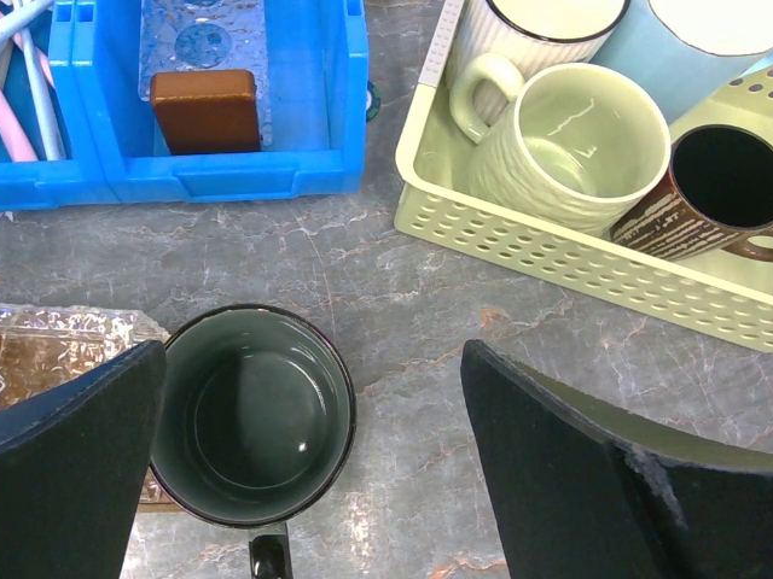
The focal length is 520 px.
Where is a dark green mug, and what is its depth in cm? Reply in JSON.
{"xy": [251, 416], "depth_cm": 29.7}
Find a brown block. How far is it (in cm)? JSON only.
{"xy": [205, 109], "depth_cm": 30.0}
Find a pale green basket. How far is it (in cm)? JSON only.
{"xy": [582, 241], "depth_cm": 27.5}
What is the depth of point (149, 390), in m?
0.13
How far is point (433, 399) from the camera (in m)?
0.33
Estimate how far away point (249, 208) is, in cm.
36.2
